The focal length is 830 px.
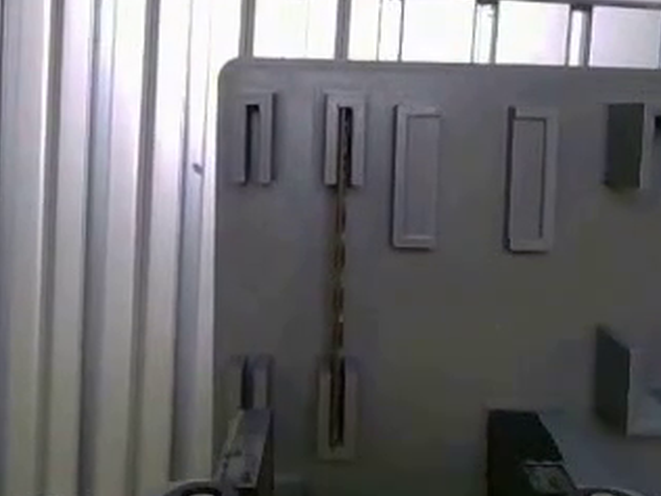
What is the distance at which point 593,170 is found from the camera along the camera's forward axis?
34.1cm

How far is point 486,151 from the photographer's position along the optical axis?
338 mm

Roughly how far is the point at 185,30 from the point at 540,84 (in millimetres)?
148

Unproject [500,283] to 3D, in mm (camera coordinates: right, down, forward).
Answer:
(71, 14, 347)

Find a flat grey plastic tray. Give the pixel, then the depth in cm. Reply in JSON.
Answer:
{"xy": [482, 340], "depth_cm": 35.1}

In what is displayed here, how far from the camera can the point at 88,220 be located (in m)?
0.35

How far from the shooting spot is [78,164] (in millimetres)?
343

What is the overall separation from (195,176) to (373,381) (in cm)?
11.4

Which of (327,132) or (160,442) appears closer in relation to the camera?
(327,132)

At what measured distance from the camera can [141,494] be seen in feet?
1.20

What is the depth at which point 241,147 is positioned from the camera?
0.32 m

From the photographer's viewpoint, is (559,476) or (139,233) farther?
(139,233)

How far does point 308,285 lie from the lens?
34.5 cm

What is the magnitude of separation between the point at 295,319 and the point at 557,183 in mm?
122

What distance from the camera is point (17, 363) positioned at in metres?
0.36

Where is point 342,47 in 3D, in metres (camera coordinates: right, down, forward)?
(0.005, -0.084, 0.339)

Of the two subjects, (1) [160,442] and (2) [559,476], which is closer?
(2) [559,476]
